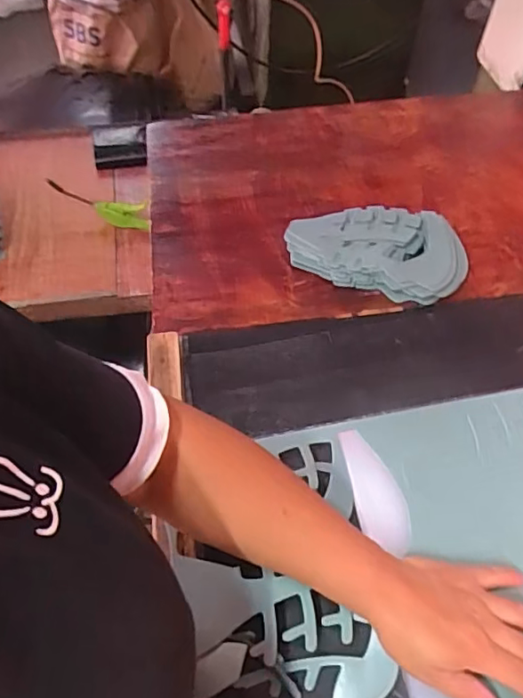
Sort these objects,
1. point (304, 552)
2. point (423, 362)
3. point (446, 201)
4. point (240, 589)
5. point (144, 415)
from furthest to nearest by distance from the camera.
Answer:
point (446, 201)
point (423, 362)
point (240, 589)
point (304, 552)
point (144, 415)

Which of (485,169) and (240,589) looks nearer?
(240,589)

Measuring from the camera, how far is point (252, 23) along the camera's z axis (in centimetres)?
220.6

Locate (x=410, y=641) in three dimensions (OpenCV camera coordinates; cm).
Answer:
(10.3, 20.1, 39.2)

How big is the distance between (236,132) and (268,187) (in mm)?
137

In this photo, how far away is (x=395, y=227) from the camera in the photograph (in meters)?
0.696

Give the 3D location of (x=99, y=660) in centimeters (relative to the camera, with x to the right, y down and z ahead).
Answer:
(-6.7, 12.9, 23.4)

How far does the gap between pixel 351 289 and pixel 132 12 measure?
6.558 feet

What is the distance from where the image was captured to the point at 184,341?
24.30 inches

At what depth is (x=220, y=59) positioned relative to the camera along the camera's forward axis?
2566 millimetres

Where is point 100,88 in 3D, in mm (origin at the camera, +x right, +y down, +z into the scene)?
(-618, -1002, 2175)

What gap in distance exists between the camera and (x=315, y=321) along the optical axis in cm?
64.3

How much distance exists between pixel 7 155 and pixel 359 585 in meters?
1.102

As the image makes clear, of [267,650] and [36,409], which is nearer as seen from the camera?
[36,409]

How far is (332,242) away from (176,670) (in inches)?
20.02

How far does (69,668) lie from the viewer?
8.68 inches

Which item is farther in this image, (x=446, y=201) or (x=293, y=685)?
(x=446, y=201)

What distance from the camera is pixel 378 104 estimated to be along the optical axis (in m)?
0.892

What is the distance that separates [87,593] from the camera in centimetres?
24.1

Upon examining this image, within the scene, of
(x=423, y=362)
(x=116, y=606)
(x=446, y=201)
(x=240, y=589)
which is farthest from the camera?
(x=446, y=201)

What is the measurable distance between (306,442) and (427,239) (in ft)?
1.042

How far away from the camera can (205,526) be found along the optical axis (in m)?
0.394

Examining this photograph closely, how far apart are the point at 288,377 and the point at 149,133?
491 millimetres
